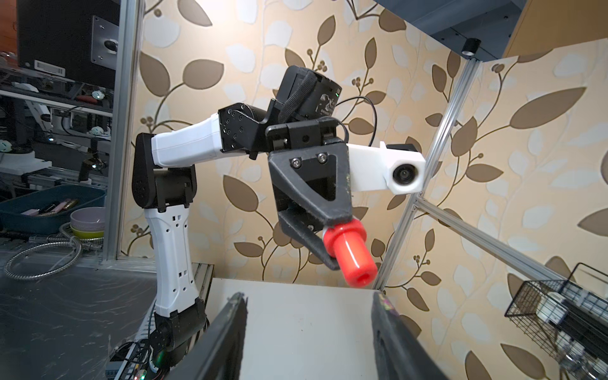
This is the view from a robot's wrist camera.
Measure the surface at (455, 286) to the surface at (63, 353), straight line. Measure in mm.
That's roughly 1017mm.

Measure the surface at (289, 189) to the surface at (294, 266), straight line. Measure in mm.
That's roughly 776mm.

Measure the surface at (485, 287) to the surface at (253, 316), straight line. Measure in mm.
That's roughly 686mm.

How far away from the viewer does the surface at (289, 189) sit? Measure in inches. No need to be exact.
Around 6in.

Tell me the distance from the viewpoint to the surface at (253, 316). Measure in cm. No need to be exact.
Looks like 65cm.

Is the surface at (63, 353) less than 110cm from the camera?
yes

